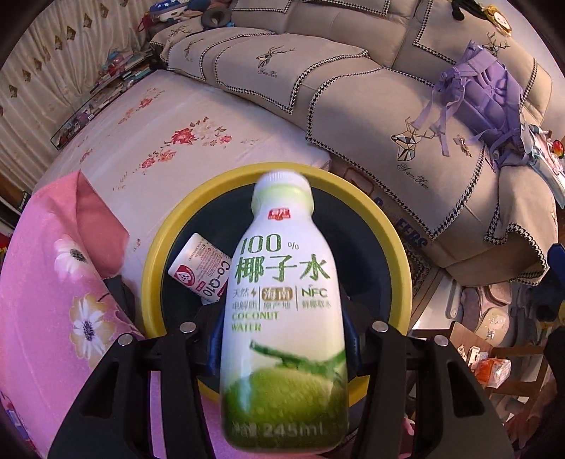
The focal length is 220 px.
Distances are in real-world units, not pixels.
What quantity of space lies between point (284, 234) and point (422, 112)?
0.719 metres

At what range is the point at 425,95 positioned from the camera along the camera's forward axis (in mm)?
551

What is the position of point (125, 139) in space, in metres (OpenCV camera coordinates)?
(-0.939, -0.566, 0.985)

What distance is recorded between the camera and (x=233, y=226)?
0.212m

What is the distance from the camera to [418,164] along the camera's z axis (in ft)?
1.614

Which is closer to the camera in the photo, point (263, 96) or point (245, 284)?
point (245, 284)

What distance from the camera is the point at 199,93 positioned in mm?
1074

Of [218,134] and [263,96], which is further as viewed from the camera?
[218,134]

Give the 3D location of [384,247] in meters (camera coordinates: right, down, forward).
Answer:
(0.086, 0.012, 0.166)

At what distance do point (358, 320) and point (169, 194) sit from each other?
0.868 metres

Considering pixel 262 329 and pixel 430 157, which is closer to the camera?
pixel 262 329

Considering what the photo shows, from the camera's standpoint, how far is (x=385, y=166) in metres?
0.584

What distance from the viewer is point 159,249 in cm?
16.1

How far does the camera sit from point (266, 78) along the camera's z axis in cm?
70.3

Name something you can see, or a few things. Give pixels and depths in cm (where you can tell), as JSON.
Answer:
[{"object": "pink flowered cloth", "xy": [53, 282]}, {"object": "yellow-rimmed dark bin", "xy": [399, 254], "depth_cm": 15.4}]

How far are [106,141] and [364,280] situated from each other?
164.0cm

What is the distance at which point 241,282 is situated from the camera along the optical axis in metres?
0.086

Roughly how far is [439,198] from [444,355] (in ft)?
1.943
